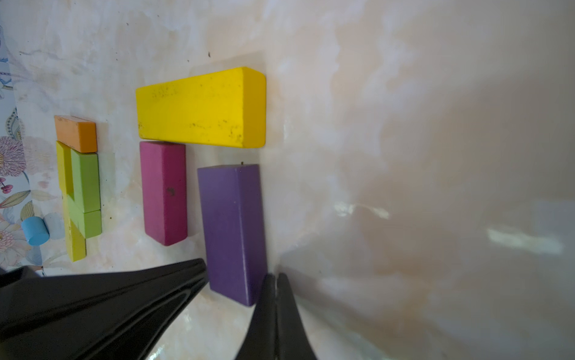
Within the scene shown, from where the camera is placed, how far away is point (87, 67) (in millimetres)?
200

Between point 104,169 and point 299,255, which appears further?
point 104,169

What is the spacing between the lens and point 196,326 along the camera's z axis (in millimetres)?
151

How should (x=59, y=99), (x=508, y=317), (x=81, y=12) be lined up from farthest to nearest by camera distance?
(x=59, y=99), (x=81, y=12), (x=508, y=317)

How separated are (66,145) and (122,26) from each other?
0.16m

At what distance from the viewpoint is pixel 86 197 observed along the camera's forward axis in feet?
0.69

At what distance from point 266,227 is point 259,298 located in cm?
3.2

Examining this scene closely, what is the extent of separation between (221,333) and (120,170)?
0.529 feet

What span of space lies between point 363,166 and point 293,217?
0.124 feet

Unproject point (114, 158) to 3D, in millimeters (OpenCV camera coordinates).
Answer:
(-167, -19, 190)

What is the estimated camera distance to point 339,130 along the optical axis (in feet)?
0.26

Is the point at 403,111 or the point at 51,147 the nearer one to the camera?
the point at 403,111

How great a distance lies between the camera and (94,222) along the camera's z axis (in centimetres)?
22.4

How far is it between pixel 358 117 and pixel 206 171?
69mm

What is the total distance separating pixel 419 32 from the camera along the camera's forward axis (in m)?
0.06

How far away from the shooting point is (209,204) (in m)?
0.10

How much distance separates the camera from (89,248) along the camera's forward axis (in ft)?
0.87

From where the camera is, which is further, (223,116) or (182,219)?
(182,219)

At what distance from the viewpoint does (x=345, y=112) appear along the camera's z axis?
3.01 inches

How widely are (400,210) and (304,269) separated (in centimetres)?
4.8

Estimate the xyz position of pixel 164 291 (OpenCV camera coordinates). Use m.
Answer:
(-0.060, 0.050, 0.099)

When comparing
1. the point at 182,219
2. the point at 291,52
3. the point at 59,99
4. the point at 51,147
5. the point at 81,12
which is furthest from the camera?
the point at 51,147

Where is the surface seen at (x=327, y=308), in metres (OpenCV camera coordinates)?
(0.017, 0.053, 0.093)
